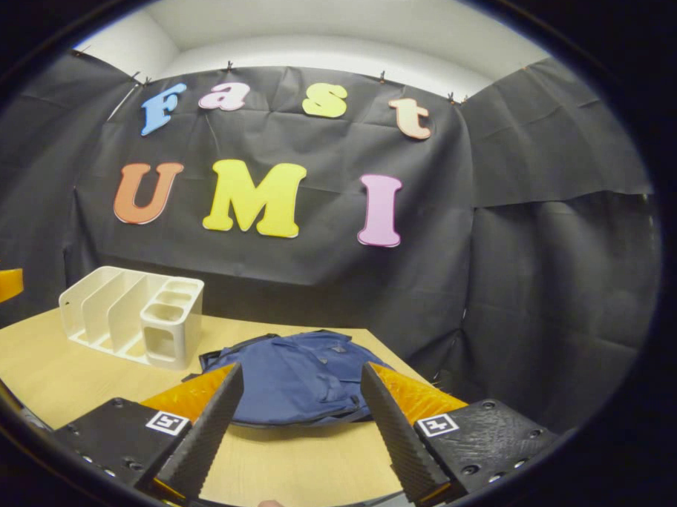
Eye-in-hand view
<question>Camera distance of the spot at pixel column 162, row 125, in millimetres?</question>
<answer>783 mm</answer>
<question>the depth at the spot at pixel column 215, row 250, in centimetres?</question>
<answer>80.3 cm</answer>
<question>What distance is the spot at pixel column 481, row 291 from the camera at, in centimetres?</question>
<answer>89.6 cm</answer>
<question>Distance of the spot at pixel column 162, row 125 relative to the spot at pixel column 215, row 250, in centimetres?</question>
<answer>80.0 cm</answer>
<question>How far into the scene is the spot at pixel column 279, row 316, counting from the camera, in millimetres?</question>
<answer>842 mm</answer>
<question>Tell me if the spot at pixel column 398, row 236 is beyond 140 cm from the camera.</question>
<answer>no</answer>
